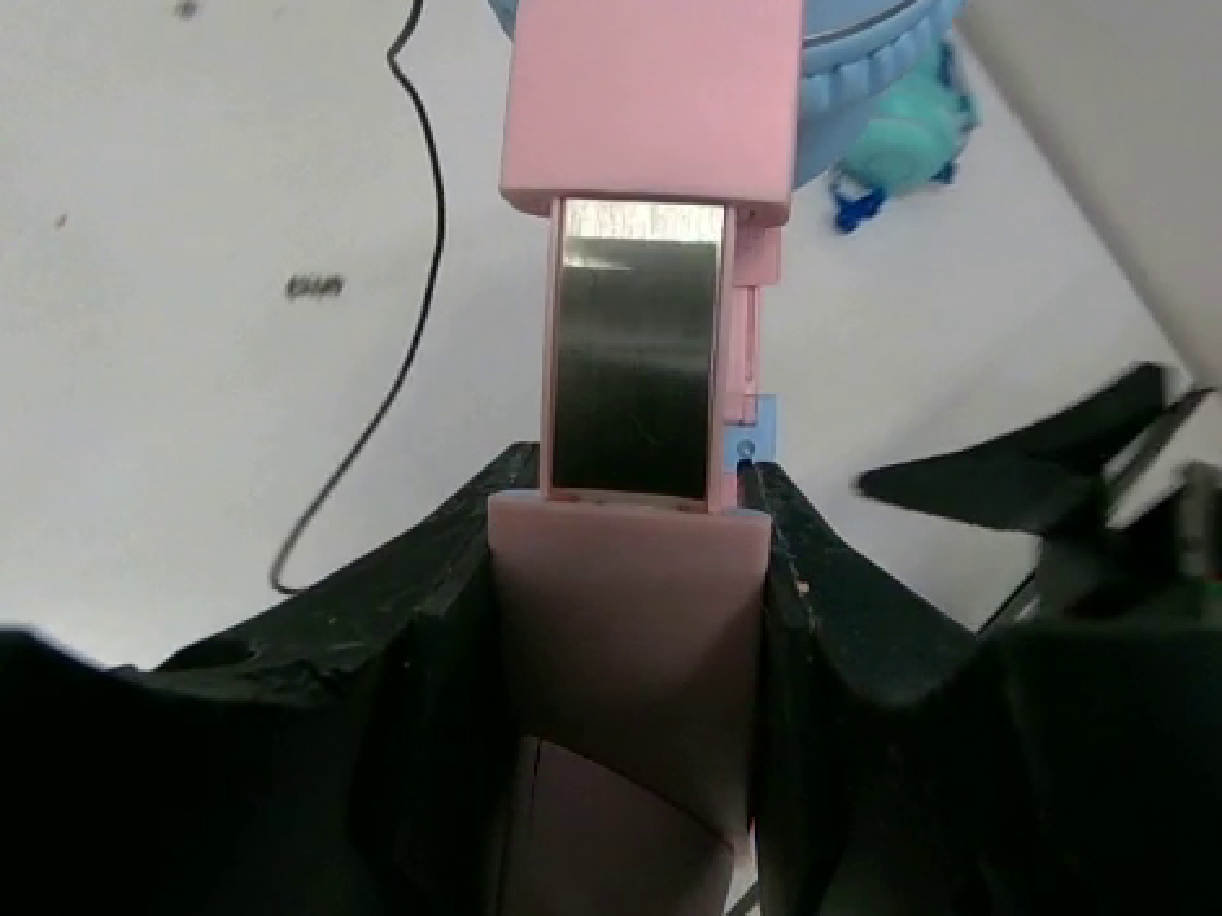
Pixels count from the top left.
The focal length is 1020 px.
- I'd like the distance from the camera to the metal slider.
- 9.9 centimetres, roughly.
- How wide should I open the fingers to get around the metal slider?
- My estimate is 1.6 centimetres.
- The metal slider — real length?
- around 2.9 centimetres
